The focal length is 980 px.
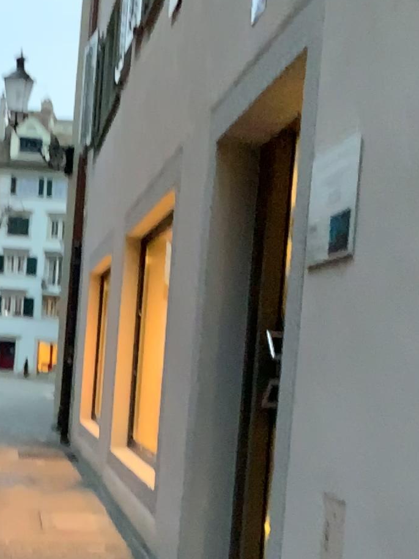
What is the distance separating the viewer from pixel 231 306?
4390 mm

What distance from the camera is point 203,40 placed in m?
4.78

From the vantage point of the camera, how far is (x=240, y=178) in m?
4.51

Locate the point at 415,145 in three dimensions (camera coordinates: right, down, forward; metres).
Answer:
(0.44, -0.28, 2.19)

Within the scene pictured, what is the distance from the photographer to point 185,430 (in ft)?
14.6

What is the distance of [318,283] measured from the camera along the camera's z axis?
2.72 metres

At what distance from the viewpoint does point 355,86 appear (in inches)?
103

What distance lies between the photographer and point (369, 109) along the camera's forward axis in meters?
2.51

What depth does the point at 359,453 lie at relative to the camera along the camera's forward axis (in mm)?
2317

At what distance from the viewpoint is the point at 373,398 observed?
2268mm
